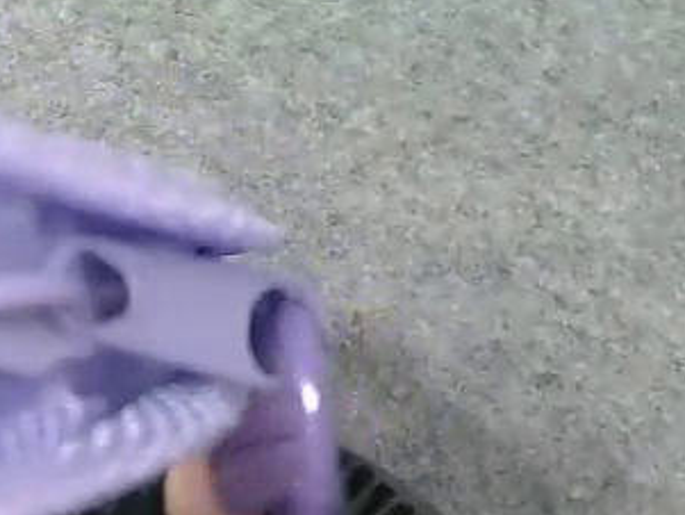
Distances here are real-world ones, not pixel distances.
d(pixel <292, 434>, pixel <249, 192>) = 18.3 centimetres
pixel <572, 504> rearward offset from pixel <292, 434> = 14.0 centimetres
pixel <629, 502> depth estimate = 24.8 centimetres
